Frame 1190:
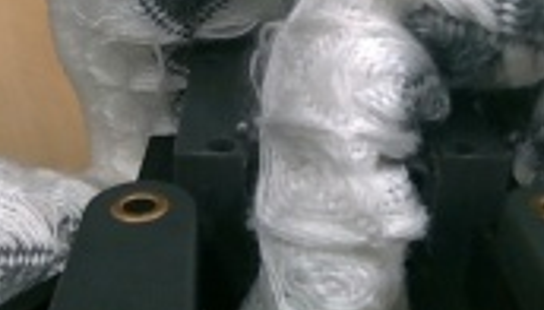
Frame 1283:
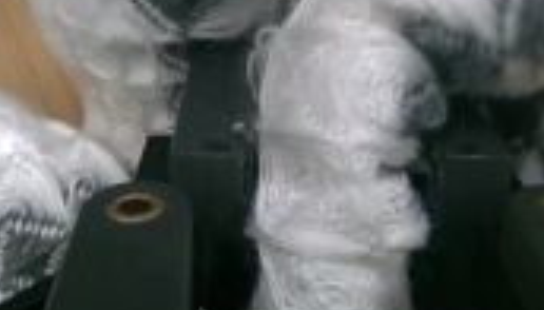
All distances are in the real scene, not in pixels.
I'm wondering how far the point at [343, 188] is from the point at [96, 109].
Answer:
Approx. 4.4 cm.
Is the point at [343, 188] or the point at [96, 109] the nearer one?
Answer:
The point at [343, 188].
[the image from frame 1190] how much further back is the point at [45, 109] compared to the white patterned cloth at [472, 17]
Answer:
Approx. 13.0 cm.
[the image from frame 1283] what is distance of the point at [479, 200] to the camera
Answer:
Approx. 7.9 cm.
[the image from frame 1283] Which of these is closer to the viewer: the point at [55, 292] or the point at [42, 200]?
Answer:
The point at [55, 292].
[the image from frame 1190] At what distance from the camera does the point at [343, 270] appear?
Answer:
Approx. 7.5 cm.
